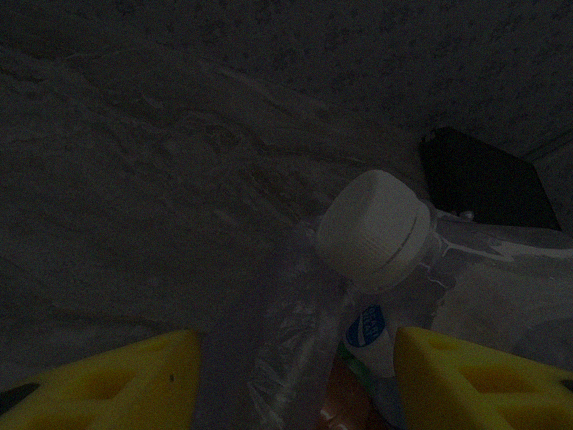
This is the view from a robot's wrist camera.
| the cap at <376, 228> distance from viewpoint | 12.7 cm. |
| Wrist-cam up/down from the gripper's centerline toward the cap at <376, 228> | Up. |
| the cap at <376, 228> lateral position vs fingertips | 2.9 cm to the right. |
